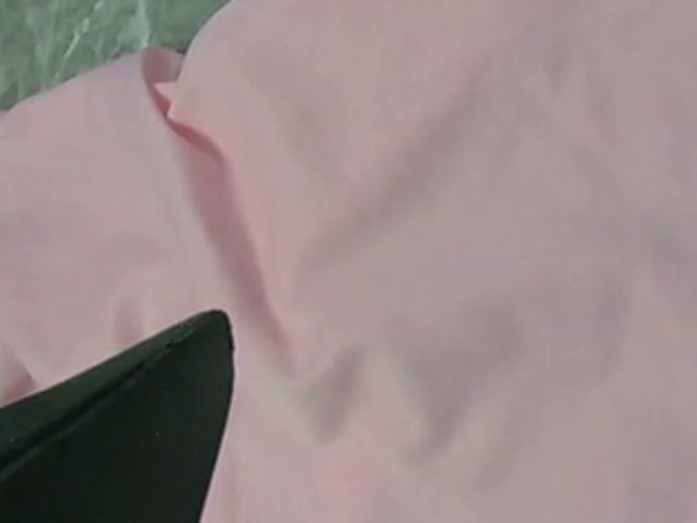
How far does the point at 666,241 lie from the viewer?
31.6 cm

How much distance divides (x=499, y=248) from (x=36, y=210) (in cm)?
29.8

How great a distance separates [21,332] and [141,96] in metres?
0.17

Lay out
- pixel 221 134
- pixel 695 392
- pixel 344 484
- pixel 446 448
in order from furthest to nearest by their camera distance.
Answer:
pixel 221 134 → pixel 344 484 → pixel 446 448 → pixel 695 392

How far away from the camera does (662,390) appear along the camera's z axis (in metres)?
0.32

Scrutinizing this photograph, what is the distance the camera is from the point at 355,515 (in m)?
0.40

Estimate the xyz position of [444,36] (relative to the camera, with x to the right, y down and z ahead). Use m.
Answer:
(0.041, -0.097, 0.374)

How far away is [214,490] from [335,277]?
129 mm

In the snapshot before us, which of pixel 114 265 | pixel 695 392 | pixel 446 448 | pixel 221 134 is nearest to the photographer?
pixel 695 392

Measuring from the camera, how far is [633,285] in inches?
12.78

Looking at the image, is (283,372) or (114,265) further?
(114,265)

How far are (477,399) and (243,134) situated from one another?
17.5 cm

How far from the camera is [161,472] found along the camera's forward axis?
0.410ft

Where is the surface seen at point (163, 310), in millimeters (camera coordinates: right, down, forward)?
(-92, 25, 469)

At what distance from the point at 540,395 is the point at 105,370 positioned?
0.26 metres

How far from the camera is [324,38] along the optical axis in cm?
41.2

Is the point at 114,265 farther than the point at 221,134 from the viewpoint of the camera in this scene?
Yes

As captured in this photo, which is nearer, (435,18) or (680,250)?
(680,250)

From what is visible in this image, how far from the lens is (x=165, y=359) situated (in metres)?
0.13

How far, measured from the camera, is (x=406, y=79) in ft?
1.27

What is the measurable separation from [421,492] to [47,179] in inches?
11.37

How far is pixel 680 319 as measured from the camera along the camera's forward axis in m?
0.31

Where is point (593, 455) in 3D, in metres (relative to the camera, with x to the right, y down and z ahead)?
(0.096, 0.076, 0.335)
